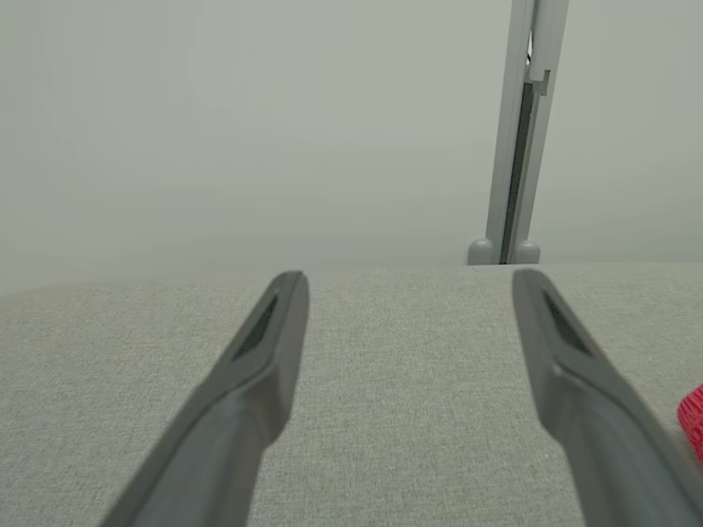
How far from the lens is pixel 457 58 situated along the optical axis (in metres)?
0.675

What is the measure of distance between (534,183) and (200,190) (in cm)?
48.8

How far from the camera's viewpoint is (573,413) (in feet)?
0.243

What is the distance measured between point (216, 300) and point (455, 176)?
0.439 meters

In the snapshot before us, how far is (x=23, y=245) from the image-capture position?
803mm

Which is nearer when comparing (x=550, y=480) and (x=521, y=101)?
(x=550, y=480)

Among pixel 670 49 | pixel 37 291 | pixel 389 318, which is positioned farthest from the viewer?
pixel 670 49

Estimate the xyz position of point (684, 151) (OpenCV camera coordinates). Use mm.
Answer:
(504, -170, 717)

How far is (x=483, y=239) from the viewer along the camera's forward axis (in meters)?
0.806

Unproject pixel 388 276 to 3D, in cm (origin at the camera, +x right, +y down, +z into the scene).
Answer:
(3.4, 1.2, 46.8)

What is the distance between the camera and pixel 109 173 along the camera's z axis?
2.464ft

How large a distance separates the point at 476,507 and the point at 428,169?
0.565 m

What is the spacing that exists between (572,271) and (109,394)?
15.26 inches

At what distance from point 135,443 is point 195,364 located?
69 mm

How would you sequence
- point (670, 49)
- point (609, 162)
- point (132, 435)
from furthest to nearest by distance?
point (609, 162) → point (670, 49) → point (132, 435)

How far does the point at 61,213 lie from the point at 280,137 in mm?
330

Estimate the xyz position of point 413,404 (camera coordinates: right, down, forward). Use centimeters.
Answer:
(3.8, 8.5, 31.2)

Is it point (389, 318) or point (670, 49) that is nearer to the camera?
point (389, 318)

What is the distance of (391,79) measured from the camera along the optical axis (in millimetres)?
688

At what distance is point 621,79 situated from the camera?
2.202 ft

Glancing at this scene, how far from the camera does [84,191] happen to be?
30.05 inches

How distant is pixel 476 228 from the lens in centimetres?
79.6

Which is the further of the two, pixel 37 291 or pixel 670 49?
pixel 670 49
